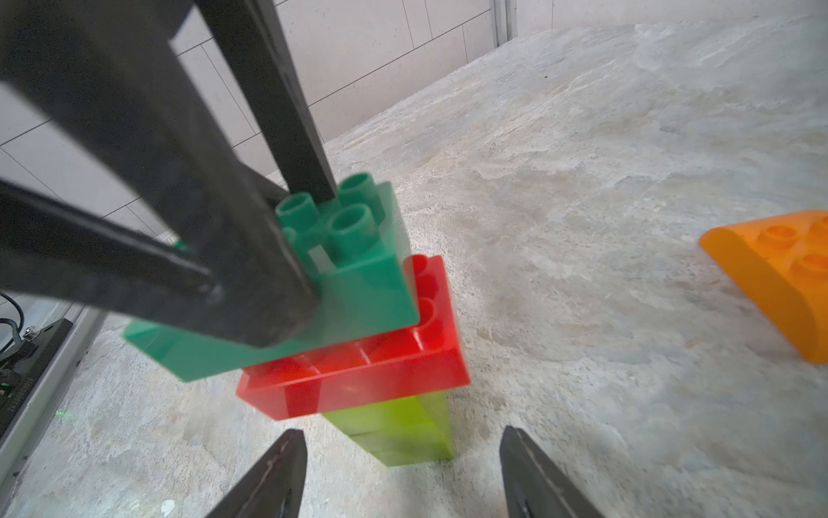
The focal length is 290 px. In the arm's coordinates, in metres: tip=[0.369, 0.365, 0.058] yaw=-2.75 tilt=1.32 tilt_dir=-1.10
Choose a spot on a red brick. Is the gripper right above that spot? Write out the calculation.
Red brick: at (381, 377)
Where the gripper would land: (402, 439)
Offset right in the image ≈ 0.005 m (as if seen from straight overhead; perspective puts the point's pixel left of the landing spot)
Offset up in the image ≈ 0.001 m
Image right, in the arm's axes = (cos(yaw), sin(yaw)) = (cos(-2.75), sin(-2.75)) = (-0.924, -0.382)
Image up, in the arm's axes = (-sin(yaw), cos(yaw)) = (0.382, -0.924)
Move = offset right * image right + offset up * image up = 0.005 * (-0.924, -0.382) + 0.001 * (0.382, -0.924) = (-0.004, -0.003) m
New position = tip + move = (0.369, 0.365) + (-0.004, -0.003) = (0.365, 0.362) m
Length of the move = sqrt((-0.004)^2 + (-0.003)^2) = 0.005 m
Lined up (within 0.02 m)? 0.005 < 0.02, so yes
